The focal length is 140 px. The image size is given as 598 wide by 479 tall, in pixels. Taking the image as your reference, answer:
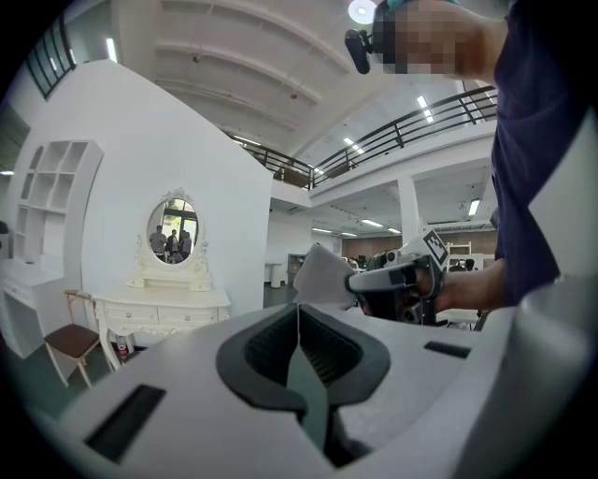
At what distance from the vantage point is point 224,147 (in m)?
1.350

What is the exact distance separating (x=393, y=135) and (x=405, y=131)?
30.0cm

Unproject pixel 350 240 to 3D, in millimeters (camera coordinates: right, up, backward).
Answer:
(2277, -222, -5987)

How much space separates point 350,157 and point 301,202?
6.328 ft

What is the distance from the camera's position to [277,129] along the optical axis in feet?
11.922

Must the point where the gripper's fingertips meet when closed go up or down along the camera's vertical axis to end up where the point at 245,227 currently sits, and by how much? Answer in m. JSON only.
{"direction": "up", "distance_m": 0.142}

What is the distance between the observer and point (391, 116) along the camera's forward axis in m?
2.195

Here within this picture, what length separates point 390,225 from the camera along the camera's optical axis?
545.1cm

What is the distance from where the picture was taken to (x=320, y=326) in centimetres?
7.7

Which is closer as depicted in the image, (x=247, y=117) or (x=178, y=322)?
(x=178, y=322)

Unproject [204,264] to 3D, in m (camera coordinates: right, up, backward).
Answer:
(-0.891, -0.268, -1.174)

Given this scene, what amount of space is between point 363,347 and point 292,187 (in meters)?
4.366

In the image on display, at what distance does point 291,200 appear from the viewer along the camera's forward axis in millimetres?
4032

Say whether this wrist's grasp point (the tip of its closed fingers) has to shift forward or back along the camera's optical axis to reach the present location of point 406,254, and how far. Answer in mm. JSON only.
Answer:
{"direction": "forward", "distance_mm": 91}

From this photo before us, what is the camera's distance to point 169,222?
3.462 feet

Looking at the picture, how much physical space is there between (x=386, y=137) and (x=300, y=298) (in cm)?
383.8

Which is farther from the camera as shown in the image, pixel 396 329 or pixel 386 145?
pixel 386 145

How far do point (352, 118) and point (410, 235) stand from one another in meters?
2.850

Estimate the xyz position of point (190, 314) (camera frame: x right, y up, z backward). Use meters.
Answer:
(-0.712, -0.518, -0.720)

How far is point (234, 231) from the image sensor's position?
141.3 cm

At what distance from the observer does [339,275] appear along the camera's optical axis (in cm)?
18.4

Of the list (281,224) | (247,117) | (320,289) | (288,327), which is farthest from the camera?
(281,224)

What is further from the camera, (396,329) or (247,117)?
(247,117)

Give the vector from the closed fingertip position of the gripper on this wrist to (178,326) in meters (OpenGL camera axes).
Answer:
(-0.800, -0.550, -0.559)

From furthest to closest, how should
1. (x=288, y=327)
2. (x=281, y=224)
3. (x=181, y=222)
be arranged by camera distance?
(x=281, y=224), (x=181, y=222), (x=288, y=327)

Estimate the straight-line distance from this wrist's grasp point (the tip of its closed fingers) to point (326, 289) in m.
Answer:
0.078

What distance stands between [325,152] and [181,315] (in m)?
4.717
